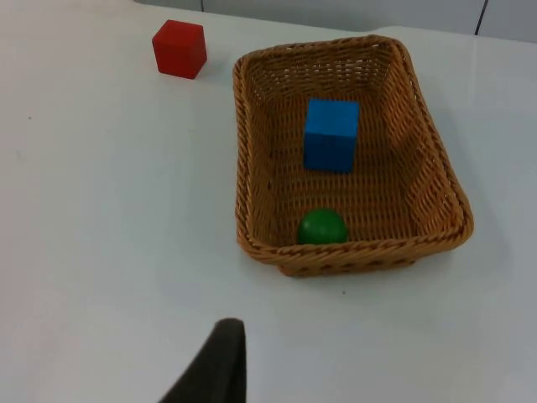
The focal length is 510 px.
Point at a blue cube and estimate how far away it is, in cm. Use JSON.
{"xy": [331, 135], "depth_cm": 48.5}
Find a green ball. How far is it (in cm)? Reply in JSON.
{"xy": [322, 227], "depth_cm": 43.4}
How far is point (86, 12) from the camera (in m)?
0.756
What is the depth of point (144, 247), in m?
0.488
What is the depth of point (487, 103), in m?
0.605
